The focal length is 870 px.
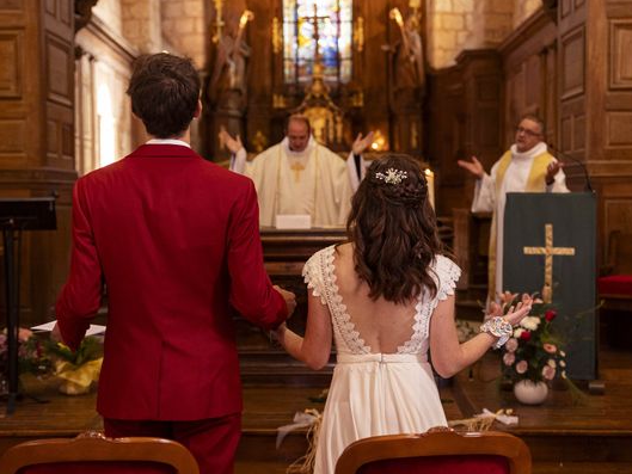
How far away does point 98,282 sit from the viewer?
2.34 metres

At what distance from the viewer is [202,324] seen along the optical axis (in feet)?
7.67

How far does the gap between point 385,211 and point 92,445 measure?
1054mm

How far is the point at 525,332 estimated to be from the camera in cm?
481

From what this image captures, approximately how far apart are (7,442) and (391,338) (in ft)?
8.50

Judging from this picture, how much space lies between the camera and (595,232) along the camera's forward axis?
522 cm

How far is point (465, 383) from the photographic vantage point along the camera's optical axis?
543 centimetres

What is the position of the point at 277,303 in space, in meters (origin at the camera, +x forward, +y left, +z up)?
(2.40, 0.10, -0.18)

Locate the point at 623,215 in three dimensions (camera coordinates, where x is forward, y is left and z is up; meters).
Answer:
(7.36, -2.57, 0.18)

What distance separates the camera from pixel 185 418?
7.54ft

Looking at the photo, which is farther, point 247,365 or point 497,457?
point 247,365

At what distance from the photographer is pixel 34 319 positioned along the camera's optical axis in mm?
7677

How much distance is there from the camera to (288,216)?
579 cm

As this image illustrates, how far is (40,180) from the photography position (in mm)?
7613

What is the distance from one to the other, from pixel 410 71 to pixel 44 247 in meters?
10.0

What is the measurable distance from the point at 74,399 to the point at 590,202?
3233 mm

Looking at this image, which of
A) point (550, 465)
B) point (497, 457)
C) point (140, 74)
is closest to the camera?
point (497, 457)

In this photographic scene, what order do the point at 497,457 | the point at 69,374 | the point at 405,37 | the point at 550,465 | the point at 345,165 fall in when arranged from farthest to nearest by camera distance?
the point at 405,37 → the point at 345,165 → the point at 69,374 → the point at 550,465 → the point at 497,457

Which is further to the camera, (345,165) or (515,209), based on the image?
(345,165)

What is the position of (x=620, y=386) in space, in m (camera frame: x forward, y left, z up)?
(5.39, -1.86, -0.91)

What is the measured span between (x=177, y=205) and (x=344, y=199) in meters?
4.78

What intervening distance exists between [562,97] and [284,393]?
4.53 meters

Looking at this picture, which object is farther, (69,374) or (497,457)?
(69,374)
